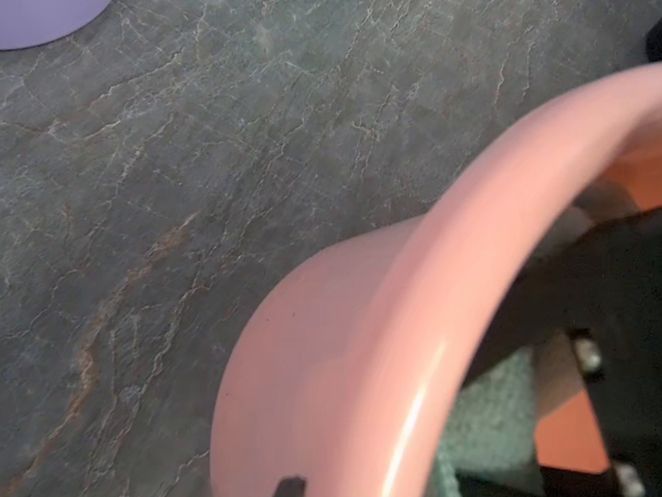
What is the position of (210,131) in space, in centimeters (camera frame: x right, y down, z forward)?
(-8.0, -7.4, 33.5)

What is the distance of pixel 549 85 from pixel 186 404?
35.6 cm

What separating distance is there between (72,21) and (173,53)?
0.065m

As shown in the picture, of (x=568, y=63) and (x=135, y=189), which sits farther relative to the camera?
(x=568, y=63)

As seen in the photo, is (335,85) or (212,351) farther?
(335,85)

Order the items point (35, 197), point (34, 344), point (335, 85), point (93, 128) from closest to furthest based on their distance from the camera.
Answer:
point (34, 344) < point (35, 197) < point (93, 128) < point (335, 85)

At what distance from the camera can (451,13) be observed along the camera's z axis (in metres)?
0.421

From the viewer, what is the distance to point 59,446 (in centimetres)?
25.8

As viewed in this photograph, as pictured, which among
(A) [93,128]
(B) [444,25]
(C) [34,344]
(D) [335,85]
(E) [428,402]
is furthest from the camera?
(B) [444,25]

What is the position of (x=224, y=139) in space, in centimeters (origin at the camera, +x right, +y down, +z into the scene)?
(-7.1, -6.9, 33.5)

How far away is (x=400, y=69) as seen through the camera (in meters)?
0.386

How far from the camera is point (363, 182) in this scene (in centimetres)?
34.5

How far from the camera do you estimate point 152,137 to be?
32.5 cm

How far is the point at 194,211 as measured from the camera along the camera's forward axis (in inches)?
12.37

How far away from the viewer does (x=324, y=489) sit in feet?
0.222

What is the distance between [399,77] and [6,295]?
292mm

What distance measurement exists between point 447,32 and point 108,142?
0.899 ft

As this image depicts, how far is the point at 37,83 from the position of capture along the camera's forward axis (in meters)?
0.321

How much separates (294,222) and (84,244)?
124 mm

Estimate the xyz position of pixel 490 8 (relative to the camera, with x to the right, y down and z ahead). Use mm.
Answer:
(138, -196, 433)

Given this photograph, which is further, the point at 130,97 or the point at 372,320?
the point at 130,97

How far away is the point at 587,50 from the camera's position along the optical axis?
44.0cm

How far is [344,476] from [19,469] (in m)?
0.251
